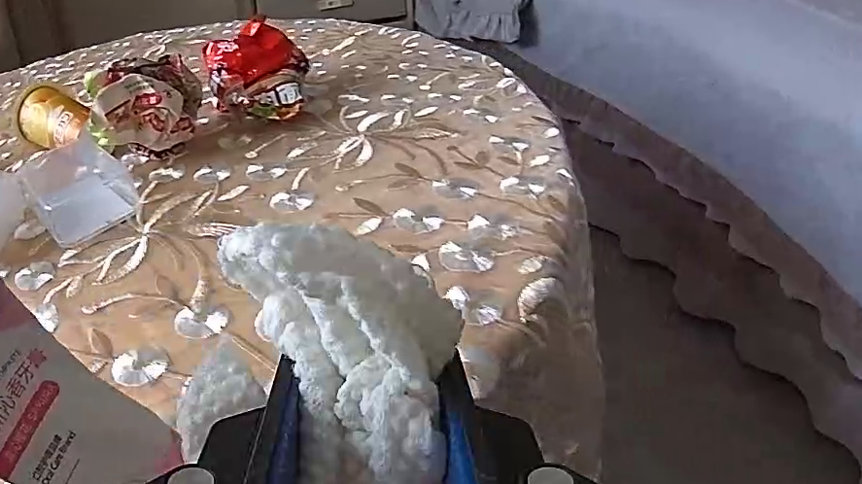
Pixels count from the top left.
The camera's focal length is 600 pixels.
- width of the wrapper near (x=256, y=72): 8 centimeters
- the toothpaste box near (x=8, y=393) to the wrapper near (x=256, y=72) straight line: 31 centimeters
